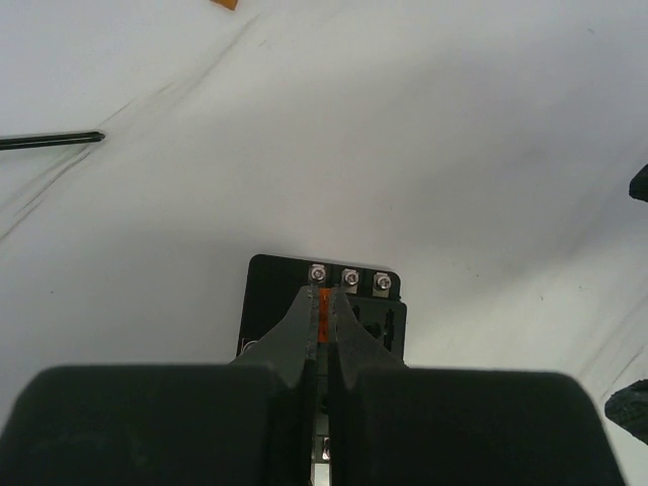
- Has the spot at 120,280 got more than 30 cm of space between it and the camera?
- nope
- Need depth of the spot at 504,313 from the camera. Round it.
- The camera is 20 cm from the spot at 504,313.
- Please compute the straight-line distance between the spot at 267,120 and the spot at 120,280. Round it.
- Somewhere around 10 cm.
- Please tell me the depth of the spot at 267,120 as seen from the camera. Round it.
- It's roughly 19 cm from the lens.
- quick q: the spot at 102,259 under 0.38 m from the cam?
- yep
